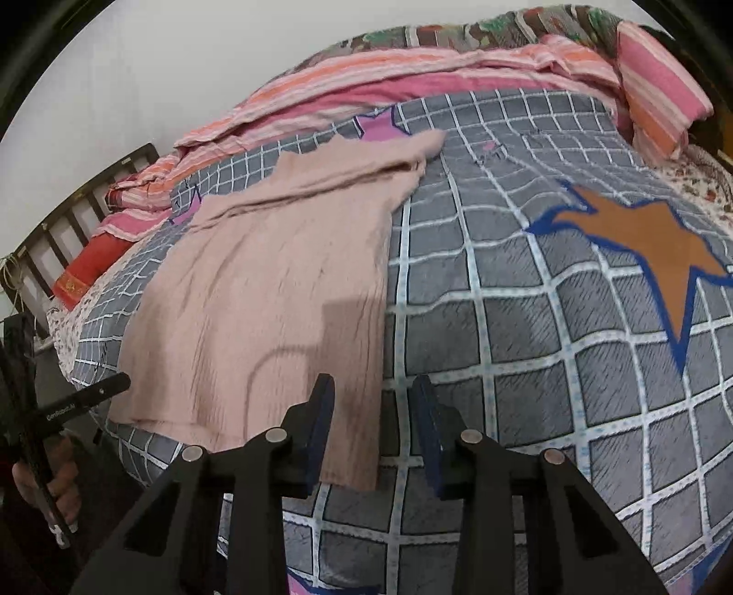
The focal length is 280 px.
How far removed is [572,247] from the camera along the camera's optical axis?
0.124 m

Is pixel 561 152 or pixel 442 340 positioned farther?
pixel 561 152

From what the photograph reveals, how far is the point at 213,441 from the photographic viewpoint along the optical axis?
14.5 cm

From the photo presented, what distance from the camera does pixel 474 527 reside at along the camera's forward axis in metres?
0.044

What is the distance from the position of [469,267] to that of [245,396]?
0.148 meters

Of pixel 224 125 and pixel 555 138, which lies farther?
pixel 224 125

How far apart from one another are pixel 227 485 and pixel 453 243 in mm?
163

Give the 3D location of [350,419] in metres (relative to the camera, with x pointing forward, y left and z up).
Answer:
(0.127, 0.010, -0.051)

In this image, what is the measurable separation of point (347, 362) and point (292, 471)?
75 millimetres

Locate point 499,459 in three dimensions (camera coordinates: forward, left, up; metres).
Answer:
(0.064, -0.035, -0.041)

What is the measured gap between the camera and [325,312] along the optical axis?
0.514 ft

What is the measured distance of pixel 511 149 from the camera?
0.287 m

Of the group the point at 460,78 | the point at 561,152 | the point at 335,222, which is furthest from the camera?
the point at 460,78

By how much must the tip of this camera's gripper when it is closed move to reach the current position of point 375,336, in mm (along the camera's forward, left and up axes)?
(11, -1, 24)

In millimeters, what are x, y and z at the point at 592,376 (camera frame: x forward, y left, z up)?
(91, -94, -28)

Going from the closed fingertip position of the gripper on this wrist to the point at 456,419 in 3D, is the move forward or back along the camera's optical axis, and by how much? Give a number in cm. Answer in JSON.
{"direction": "back", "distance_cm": 4.5}

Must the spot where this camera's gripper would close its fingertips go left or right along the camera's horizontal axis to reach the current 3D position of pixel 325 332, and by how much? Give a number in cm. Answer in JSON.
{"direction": "left", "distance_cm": 2.6}

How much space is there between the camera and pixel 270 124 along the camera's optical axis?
483 millimetres

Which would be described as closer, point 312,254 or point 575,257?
point 575,257

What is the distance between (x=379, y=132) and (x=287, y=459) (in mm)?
502

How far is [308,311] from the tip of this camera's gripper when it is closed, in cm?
6.1

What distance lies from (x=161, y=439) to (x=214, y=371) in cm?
8.7

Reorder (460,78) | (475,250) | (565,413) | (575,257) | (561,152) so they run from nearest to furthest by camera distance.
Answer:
(565,413) → (575,257) → (475,250) → (561,152) → (460,78)

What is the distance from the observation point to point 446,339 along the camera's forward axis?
130mm

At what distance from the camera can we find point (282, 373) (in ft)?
0.483

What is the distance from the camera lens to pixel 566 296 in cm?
11.5

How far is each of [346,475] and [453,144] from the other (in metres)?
0.411
